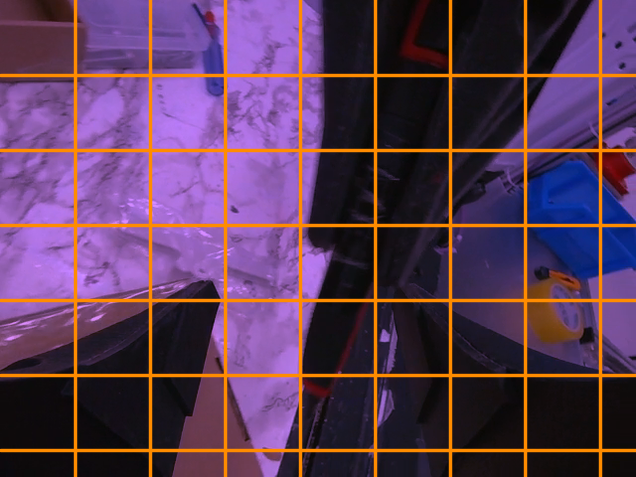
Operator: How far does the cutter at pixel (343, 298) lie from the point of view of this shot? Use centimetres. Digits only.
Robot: 13.2
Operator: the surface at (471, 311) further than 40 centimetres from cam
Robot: yes
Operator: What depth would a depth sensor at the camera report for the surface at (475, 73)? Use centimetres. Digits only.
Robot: 9.1
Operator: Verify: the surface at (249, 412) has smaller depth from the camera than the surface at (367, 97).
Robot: no
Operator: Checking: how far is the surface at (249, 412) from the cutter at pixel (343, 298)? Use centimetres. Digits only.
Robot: 24.8
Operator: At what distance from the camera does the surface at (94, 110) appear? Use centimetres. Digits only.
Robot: 36.1
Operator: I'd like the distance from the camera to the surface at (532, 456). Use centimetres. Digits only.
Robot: 6.0
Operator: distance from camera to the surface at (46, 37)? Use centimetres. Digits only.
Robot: 30.6
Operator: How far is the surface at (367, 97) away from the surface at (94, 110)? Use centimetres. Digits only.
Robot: 35.0
